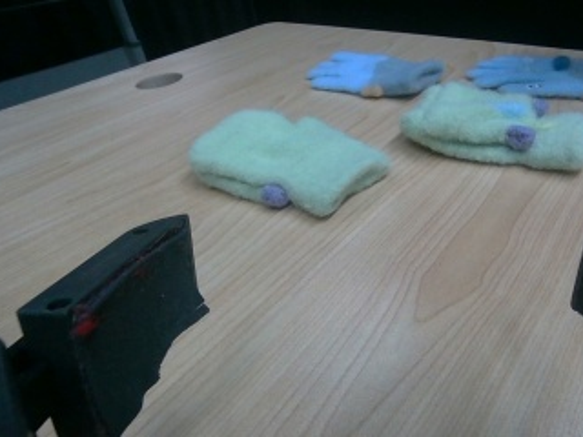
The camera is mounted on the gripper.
Which one is deeper in the image, the blue glove at (370,75) or the fuzzy pale green glove at (281,162)? Answer: The blue glove.
What does the fuzzy pale green glove at (281,162) measure lengthwise? Round it. Spell it out. Answer: Eleven centimetres.
